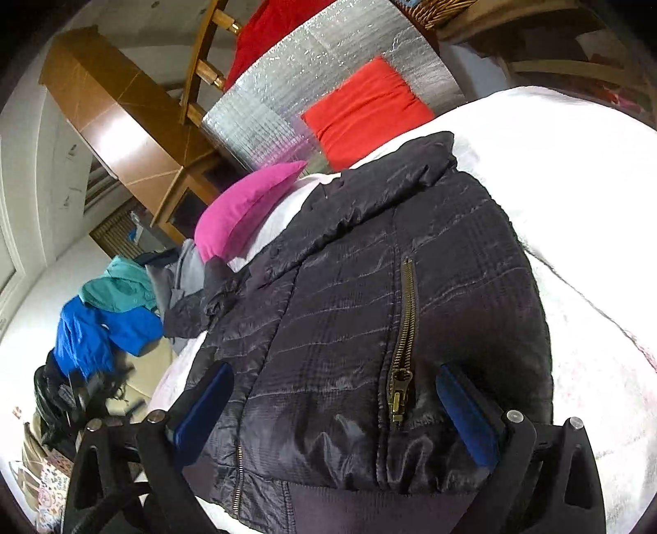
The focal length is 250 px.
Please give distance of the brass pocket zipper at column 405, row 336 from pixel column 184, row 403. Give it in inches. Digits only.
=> 4.8
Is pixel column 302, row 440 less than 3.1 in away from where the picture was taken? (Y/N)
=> N
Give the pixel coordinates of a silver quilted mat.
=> column 296, row 95
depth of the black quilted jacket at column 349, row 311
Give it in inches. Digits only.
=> 7.9
